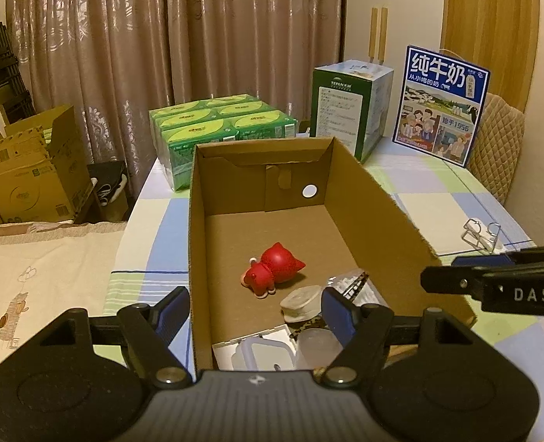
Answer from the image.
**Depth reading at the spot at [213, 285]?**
36.0cm

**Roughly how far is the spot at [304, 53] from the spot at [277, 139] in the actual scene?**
118.4cm

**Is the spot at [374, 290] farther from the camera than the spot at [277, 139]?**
No

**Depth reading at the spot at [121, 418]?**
4.2cm

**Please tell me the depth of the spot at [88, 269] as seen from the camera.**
69.4cm

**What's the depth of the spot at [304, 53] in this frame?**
131.0cm

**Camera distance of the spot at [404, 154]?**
68.9cm

